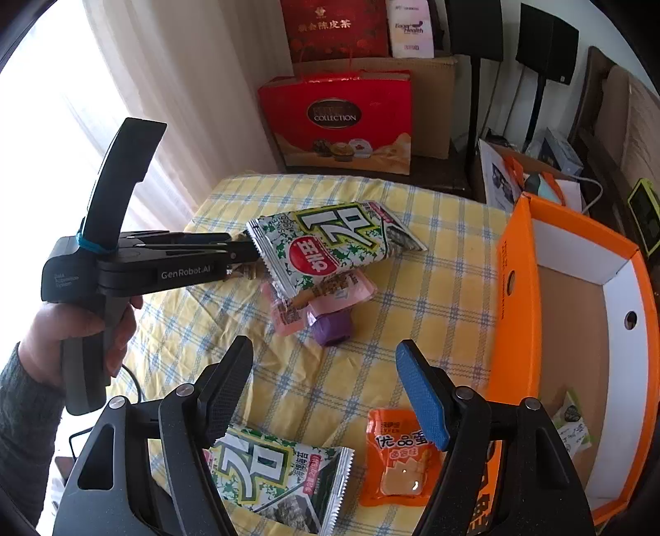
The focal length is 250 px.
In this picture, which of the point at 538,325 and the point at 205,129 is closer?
the point at 538,325

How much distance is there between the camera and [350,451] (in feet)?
0.45

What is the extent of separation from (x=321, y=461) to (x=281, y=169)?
0.63 meters

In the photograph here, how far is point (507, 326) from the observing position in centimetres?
14.4

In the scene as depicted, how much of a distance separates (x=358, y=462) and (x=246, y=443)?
8.1 cm

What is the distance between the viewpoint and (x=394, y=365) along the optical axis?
0.18 metres

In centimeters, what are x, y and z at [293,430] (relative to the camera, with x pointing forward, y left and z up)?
(16.3, 2.2, -11.7)

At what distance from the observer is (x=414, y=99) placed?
0.43 m

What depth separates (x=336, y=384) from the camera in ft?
0.59

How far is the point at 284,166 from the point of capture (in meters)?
0.62

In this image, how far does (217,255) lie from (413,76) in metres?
0.53

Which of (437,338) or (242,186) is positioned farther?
(242,186)

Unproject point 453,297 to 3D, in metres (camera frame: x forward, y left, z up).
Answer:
(0.197, -0.111, -0.020)

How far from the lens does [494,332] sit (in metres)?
0.17

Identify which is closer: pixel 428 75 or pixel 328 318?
pixel 328 318

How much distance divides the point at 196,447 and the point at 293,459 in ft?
0.40

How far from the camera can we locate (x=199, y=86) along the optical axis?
0.898 feet
